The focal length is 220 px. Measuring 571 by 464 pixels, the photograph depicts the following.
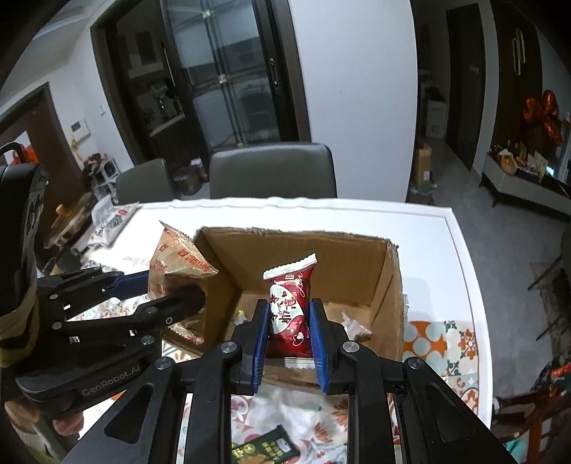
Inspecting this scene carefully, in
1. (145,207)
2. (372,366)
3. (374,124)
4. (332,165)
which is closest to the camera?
(372,366)

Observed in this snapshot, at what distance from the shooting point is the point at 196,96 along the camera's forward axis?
3.743 feet

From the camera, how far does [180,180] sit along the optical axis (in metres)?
2.01

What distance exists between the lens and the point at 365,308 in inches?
11.99

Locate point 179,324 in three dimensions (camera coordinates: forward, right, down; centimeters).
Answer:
(13.8, -7.9, 5.7)

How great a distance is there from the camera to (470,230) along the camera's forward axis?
1.26m

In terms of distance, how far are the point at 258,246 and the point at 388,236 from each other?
280 millimetres

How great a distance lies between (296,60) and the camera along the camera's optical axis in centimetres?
81.6

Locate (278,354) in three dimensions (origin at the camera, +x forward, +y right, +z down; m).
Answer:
(0.098, -0.005, 0.053)

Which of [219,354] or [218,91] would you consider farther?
[218,91]

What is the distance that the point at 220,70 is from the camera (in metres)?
0.99

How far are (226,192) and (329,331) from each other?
609 millimetres

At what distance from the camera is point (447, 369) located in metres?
0.22

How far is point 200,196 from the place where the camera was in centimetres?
208.7

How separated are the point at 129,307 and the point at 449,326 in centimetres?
62.4

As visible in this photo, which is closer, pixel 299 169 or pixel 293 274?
pixel 293 274

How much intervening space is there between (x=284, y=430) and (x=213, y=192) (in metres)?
0.63
